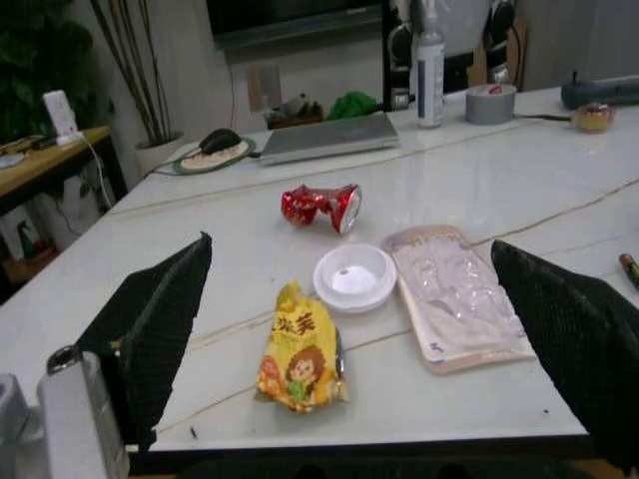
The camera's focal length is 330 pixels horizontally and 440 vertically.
Of the two, the red wrapper seen at x=324, y=206 and the yellow wrapper seen at x=300, y=359, the one nearest the camera is the yellow wrapper.
The true width of the yellow wrapper seen at x=300, y=359 is 0.065m.
The distance between the lens and the white lid seen at x=352, y=276 is 0.390m.
